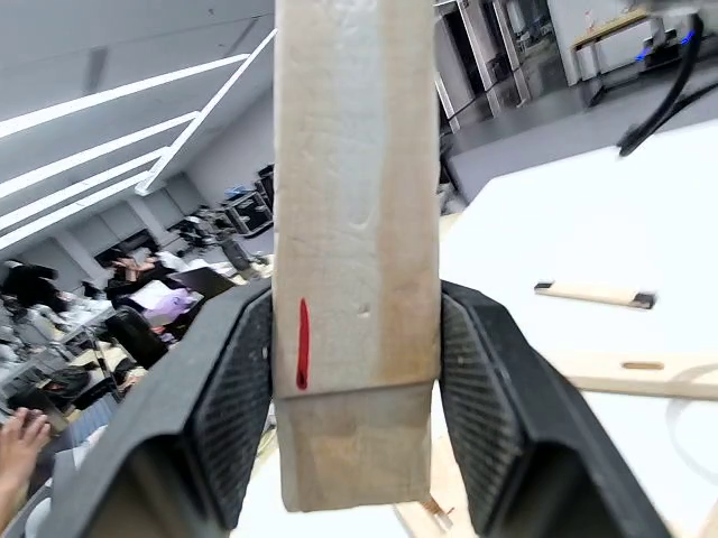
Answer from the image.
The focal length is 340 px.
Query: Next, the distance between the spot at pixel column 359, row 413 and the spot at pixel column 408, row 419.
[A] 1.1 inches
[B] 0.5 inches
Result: [B]
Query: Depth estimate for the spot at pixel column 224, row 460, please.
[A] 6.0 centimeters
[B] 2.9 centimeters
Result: [A]
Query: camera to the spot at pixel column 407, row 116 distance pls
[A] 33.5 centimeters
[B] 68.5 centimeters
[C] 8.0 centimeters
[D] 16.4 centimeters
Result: [C]
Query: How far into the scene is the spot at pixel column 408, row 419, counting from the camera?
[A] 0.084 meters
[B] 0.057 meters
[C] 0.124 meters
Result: [A]
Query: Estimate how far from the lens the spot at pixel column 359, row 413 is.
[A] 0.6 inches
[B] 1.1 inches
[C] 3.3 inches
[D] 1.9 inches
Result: [C]
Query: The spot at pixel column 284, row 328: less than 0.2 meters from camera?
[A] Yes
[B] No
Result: [A]
